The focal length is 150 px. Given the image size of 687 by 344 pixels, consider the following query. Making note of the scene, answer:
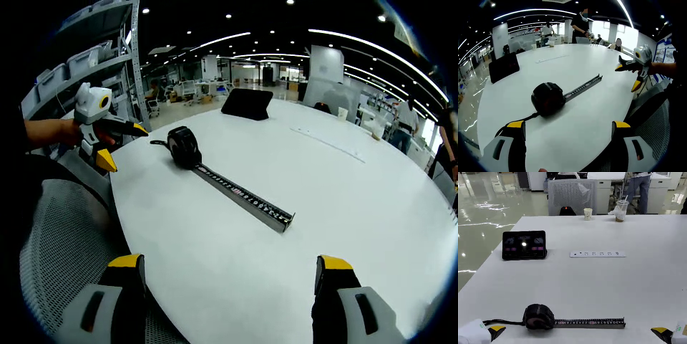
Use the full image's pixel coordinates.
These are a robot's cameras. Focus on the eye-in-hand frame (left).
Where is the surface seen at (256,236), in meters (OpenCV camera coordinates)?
(0.035, 0.075, 0.200)

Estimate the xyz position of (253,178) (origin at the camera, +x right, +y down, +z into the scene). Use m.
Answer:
(0.044, -0.008, 0.294)

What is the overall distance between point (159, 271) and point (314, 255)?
209 millimetres

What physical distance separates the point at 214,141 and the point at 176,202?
0.759ft

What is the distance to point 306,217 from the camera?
0.216m

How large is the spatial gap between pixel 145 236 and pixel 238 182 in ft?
0.625

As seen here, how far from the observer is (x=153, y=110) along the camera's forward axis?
355.3 centimetres

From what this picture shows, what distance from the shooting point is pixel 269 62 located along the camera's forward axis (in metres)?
4.320

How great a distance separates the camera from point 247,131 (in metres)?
0.470

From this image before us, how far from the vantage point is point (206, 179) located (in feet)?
0.963

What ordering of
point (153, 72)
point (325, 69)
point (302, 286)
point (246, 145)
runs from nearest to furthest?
point (302, 286)
point (246, 145)
point (325, 69)
point (153, 72)

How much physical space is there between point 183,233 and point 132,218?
10.8 centimetres

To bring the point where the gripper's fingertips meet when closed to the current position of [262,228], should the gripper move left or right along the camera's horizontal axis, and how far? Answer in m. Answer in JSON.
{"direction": "right", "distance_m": 0.042}

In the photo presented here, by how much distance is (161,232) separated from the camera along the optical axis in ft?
0.679

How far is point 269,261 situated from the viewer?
0.558 ft

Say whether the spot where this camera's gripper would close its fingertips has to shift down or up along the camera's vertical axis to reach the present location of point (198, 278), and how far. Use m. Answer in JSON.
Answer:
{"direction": "down", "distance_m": 0.056}

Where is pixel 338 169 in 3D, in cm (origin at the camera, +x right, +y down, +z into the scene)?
(27.0, -3.1, 31.0)

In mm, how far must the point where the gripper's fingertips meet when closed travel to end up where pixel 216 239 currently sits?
79

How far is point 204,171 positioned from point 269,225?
171 millimetres

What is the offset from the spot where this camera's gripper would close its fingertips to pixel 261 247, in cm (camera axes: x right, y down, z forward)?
(3.6, 2.5, 6.0)

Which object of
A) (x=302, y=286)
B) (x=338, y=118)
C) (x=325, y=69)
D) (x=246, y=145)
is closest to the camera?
(x=302, y=286)

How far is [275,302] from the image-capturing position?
5.02 inches

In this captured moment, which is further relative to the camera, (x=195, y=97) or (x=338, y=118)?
(x=195, y=97)

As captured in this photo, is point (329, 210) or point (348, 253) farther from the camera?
point (329, 210)

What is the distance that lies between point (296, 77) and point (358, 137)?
5.499m

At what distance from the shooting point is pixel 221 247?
18.9 centimetres
